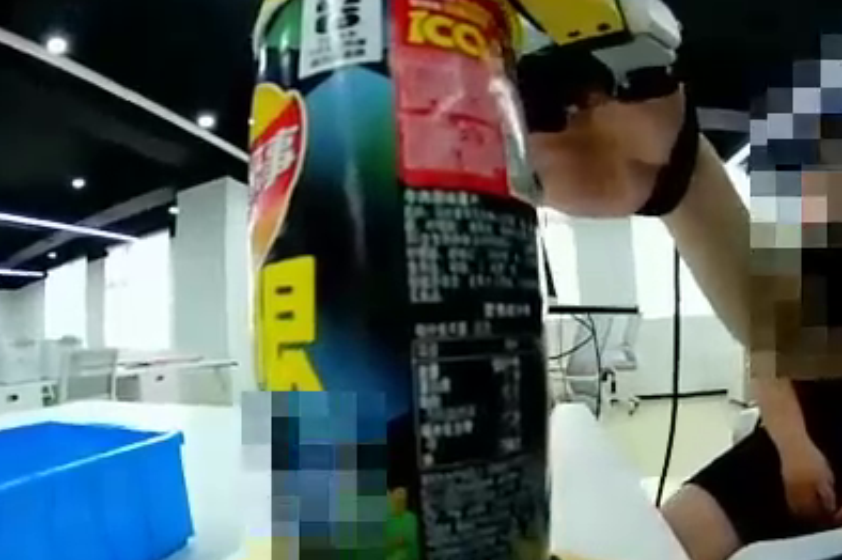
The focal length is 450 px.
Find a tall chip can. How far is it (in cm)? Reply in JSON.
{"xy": [396, 281], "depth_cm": 6.9}
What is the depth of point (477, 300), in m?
0.072
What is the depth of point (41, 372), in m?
1.869
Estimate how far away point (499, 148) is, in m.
0.075
